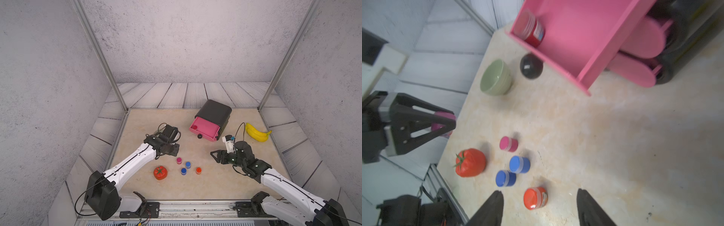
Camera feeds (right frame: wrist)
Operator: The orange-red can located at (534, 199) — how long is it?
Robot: 4.4 cm.
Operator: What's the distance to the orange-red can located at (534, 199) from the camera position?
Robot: 21.1 cm.
